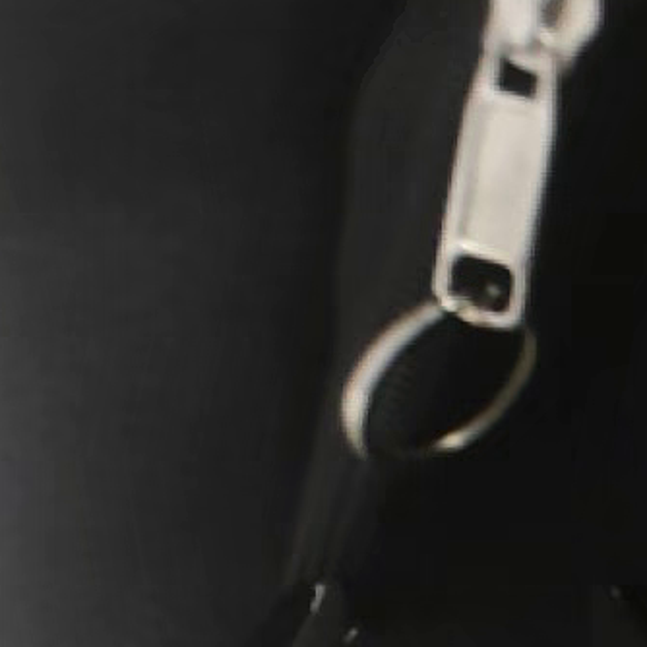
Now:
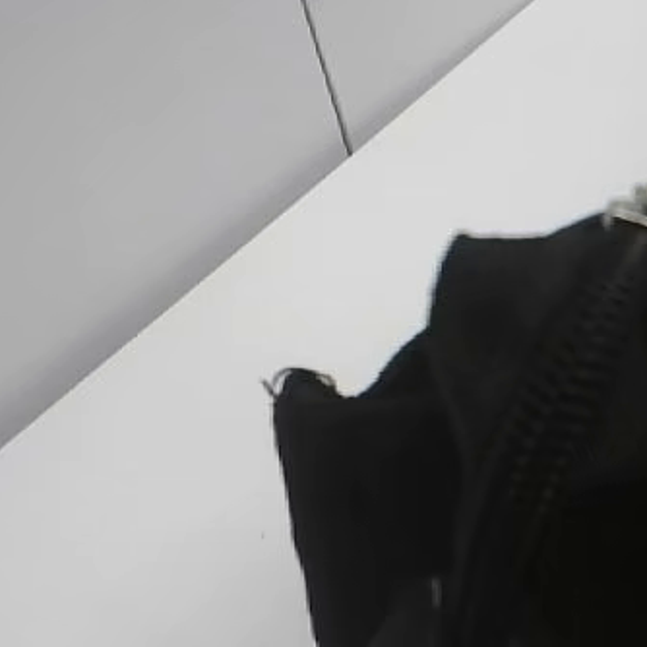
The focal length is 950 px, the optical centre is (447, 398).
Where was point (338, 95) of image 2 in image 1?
out of view
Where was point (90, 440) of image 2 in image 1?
out of view
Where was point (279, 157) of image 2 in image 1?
out of view
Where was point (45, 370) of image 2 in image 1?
out of view
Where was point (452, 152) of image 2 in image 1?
out of view
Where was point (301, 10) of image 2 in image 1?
out of view
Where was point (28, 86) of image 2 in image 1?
out of view
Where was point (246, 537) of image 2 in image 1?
out of view
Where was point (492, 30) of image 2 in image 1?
out of view
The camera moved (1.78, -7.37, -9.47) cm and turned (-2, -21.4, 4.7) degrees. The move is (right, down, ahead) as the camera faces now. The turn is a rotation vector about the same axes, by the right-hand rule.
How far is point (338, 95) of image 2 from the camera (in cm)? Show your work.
Match in image 1: out of view, so can't triangulate
Depth ~ 51.2 cm
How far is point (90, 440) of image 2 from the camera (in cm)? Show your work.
Match in image 1: out of view, so can't triangulate
Depth ~ 41.0 cm
